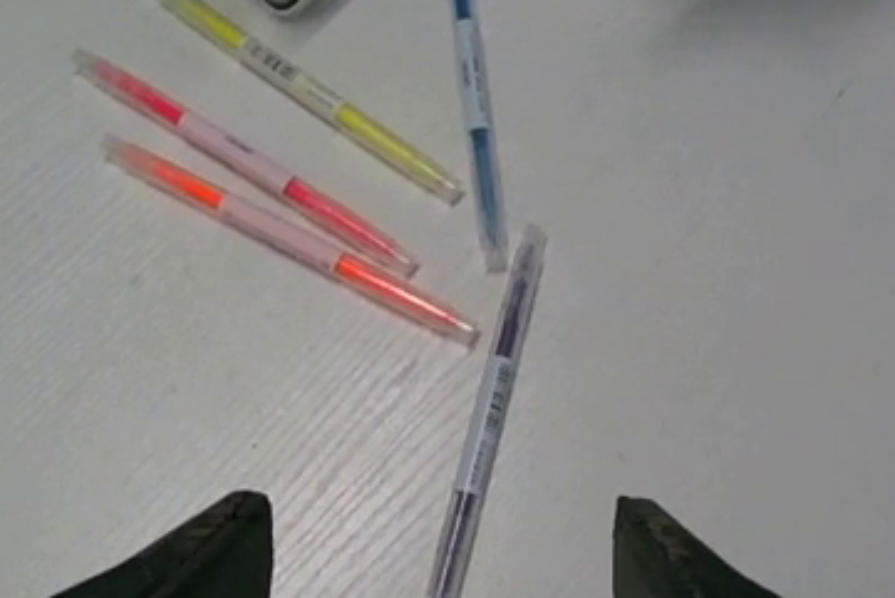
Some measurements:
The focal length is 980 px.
If the image were flipped top-to-bottom, would the pink-red pen at <120, 83> lie to the right or left of the blue pen at <467, 28>?
left
Which side of the frame, right or left, would you cut away to lose the blue pen at <467, 28> while keeping the pink-red pen at <120, 83>?
right
